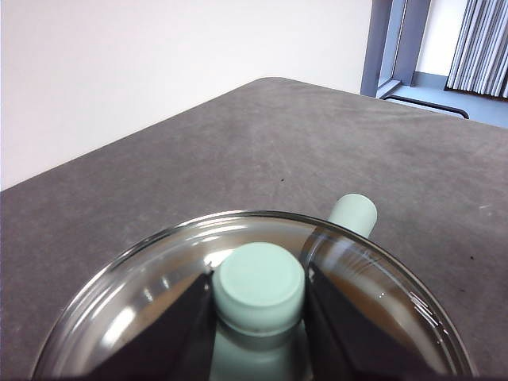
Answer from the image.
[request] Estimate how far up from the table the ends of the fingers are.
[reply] 18.2 cm.
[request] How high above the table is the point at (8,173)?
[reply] 1.8 cm.
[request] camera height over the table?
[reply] 28.1 cm.
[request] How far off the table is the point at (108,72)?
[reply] 10.8 cm.
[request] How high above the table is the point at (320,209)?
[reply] 0.0 cm.
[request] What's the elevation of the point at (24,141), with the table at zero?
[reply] 5.2 cm.
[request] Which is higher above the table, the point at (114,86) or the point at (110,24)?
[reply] The point at (110,24).
